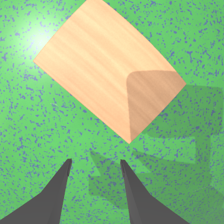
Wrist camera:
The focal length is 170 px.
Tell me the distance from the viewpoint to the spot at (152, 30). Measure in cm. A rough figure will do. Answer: 15 cm
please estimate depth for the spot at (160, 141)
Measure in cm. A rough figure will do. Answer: 18 cm
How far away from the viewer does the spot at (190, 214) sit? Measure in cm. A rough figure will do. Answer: 23 cm
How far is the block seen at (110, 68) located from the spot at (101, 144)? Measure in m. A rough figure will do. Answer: 0.10 m
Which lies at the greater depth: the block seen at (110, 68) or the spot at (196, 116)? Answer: the spot at (196, 116)
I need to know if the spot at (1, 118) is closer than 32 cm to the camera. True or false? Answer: true
